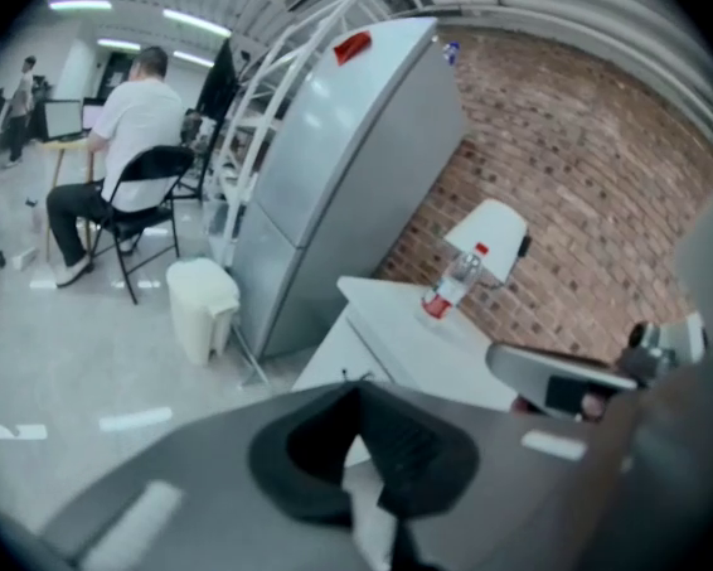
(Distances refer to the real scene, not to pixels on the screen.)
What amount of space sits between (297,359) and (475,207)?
1176 mm

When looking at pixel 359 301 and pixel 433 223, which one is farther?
pixel 433 223

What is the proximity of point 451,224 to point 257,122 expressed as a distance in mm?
1050

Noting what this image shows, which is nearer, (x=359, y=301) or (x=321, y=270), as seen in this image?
(x=359, y=301)

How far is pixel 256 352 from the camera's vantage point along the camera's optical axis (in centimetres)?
79.1

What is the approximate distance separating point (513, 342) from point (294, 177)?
1.051m

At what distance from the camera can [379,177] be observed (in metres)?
0.574

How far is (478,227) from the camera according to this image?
42.4cm

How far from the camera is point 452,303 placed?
384 mm

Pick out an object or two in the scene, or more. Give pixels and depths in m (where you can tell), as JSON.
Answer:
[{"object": "folding chair", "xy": [131, 168]}, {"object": "grey fridge", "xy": [340, 179], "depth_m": 0.502}]

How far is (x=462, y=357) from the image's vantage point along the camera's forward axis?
41.1cm

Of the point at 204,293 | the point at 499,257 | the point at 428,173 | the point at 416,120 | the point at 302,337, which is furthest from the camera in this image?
the point at 302,337

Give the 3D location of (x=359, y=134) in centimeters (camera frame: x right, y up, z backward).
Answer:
(1.0, 39.6, -42.1)

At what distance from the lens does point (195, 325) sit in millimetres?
550

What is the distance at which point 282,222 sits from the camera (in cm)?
59.5

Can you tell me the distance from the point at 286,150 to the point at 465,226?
0.661 m

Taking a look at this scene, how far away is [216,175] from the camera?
126.5 cm

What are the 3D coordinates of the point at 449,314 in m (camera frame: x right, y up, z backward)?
(0.321, -0.100, -0.620)
